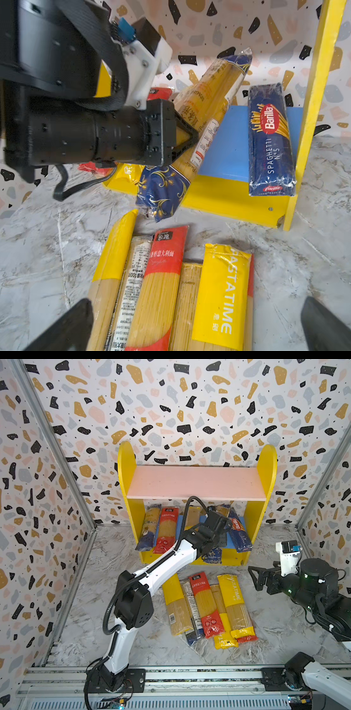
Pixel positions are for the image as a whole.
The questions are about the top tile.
The Barilla pack seen at 269,137 lies at roughly 34.7 centimetres from the camera.
Relative to the gripper, the Barilla pack seen at 269,137 is on the right.
